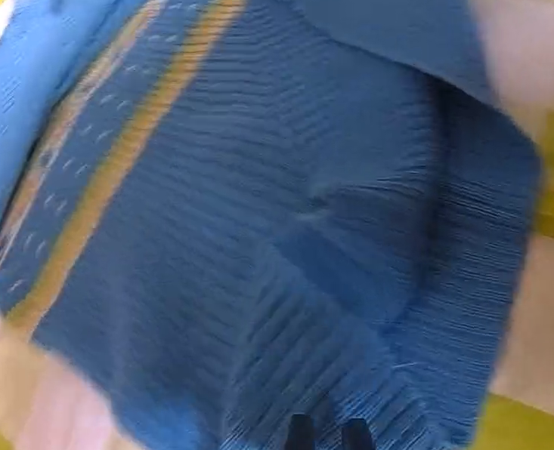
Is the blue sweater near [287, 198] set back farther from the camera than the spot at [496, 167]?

yes

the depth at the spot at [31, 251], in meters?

I'd say 0.282m.

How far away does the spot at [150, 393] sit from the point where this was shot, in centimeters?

Maybe 20.2cm.

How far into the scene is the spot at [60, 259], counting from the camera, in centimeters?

I'd estimate 27.0cm.

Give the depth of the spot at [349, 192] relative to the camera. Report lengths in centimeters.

Its depth is about 19.5cm.

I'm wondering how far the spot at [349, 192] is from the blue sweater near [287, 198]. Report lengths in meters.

About 0.033m apart.

